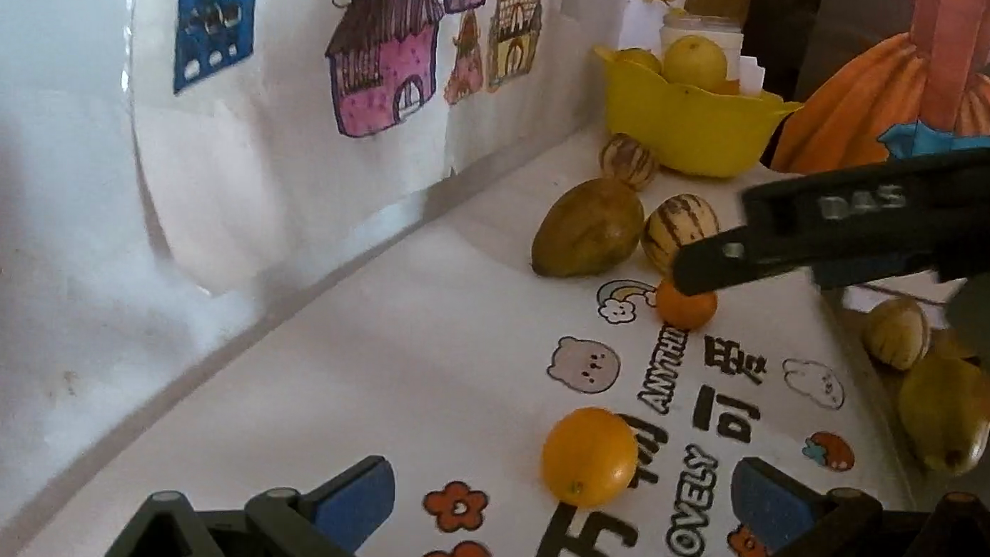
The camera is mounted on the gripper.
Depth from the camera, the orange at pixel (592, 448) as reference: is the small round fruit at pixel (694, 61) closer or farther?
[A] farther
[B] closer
[A]
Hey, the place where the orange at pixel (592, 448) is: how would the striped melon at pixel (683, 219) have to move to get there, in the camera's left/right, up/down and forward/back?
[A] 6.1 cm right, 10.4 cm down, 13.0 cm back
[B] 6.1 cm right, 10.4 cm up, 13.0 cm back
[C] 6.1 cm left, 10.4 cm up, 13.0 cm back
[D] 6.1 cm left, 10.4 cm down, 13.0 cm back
[D]
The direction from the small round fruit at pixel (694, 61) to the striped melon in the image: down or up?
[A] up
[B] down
[B]
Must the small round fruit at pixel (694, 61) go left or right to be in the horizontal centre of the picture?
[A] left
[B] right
[A]
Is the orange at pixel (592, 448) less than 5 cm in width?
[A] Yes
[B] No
[A]
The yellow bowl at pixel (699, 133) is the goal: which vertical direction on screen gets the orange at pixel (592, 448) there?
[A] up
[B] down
[A]
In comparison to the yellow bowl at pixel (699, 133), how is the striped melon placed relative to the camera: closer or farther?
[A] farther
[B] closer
[B]
